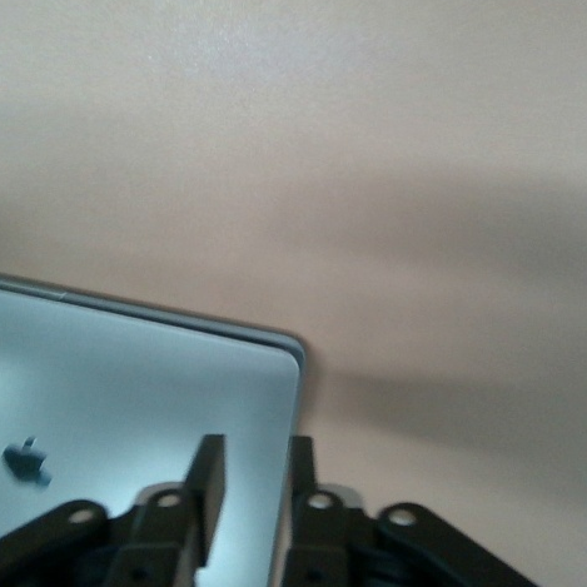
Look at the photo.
Query: Does the end effector have to travel left to line up with the laptop at (100, 389)? Yes or no?
Result: Yes
Query: From the fingertips, how far forward (along the gripper axis) is the laptop at (100, 389)?
Result: Approx. 8.9 centimeters.
